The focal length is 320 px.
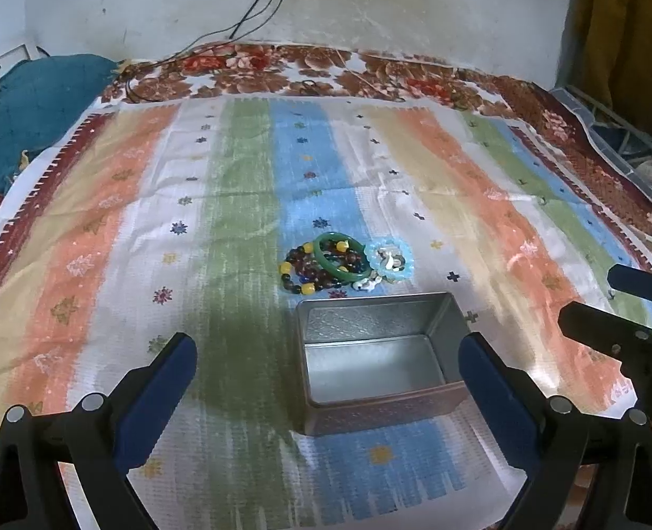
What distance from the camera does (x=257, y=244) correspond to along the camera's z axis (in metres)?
0.386

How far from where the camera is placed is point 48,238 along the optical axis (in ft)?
1.099

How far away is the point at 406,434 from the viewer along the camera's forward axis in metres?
0.243

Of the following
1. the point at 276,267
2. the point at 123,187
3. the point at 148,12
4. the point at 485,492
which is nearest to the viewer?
the point at 485,492

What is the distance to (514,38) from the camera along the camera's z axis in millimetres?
852

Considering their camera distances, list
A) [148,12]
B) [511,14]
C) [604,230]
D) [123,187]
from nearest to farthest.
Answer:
[123,187] → [604,230] → [148,12] → [511,14]

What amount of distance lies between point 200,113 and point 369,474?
0.702 m

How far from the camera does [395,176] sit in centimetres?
51.1

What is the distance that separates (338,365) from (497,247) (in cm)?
30.1

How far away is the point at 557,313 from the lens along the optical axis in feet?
1.165

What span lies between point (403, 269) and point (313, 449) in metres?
0.229

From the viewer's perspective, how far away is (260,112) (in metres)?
0.633

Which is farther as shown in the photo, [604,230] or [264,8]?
[264,8]

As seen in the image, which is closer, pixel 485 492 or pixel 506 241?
pixel 485 492

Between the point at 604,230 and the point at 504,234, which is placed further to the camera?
the point at 604,230

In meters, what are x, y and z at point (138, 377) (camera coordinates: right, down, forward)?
(-0.054, 0.033, 0.079)

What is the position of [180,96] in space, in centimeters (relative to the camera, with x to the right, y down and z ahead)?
(-37.4, -42.6, 68.5)

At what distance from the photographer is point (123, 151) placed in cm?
49.4

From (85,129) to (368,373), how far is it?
30.36 inches

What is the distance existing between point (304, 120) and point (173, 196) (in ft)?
1.100

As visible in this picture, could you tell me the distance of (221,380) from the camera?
25.8 centimetres

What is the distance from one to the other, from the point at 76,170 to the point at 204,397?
50.1 centimetres

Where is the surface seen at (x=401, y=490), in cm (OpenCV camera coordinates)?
(5.9, 17.8, 20.3)
